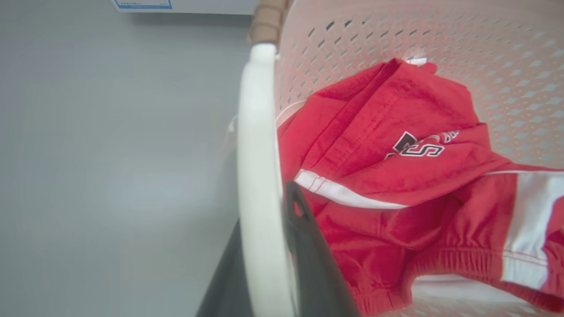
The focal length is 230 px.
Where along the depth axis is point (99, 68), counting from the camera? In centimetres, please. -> Somewhere near 28.0 cm.
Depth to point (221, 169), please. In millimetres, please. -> 300 mm.
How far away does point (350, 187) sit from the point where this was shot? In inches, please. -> It's about 6.7 in away.
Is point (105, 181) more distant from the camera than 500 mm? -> no
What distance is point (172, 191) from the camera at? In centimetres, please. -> Maybe 28.4 cm.
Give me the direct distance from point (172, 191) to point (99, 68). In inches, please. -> ~7.0 in
